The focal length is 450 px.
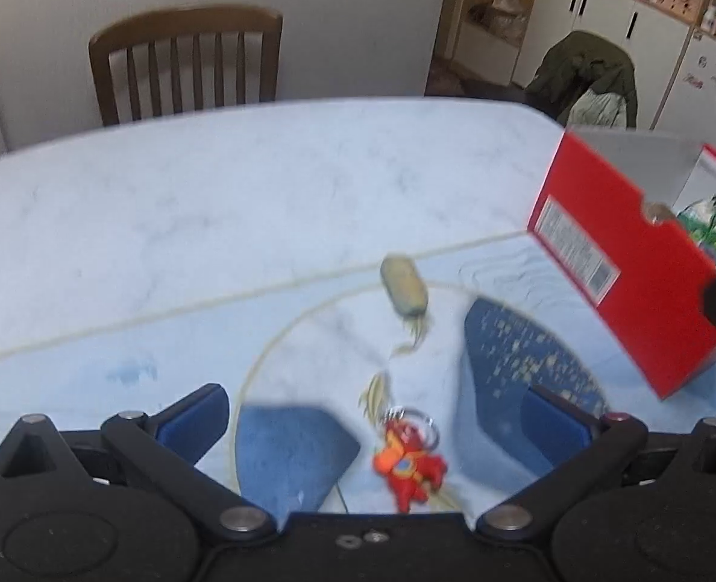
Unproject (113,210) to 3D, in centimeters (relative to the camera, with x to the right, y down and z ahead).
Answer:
(-21.9, -7.1, 35.5)

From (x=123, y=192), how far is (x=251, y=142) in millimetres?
146

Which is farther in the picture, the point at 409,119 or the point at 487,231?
the point at 409,119

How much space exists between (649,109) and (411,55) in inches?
49.92

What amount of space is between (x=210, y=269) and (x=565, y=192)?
0.29 meters

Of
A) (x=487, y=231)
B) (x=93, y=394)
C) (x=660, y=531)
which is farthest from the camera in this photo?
(x=487, y=231)

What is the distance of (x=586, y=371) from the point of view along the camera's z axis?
29.3cm

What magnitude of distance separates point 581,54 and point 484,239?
1.39 meters

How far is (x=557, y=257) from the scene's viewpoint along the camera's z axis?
368 mm

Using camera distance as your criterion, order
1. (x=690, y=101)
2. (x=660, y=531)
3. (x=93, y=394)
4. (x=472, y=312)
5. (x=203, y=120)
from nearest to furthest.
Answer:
(x=660, y=531), (x=93, y=394), (x=472, y=312), (x=203, y=120), (x=690, y=101)

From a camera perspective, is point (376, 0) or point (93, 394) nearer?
point (93, 394)

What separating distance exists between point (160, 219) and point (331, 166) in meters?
0.17

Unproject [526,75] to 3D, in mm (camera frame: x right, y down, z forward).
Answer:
(974, -1264, 2286)

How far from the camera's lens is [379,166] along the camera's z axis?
0.44m

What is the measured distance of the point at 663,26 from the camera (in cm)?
142.1

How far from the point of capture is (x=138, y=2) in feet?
2.67

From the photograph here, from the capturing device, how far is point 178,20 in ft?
2.66

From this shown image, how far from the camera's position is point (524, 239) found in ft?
1.28

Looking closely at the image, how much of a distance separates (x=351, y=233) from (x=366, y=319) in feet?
0.30

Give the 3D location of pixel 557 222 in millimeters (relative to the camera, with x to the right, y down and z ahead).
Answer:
(172, -59, 358)

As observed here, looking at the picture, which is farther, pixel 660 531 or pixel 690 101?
pixel 690 101

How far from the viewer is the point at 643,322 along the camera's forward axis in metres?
0.29

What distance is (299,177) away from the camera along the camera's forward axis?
16.32 inches
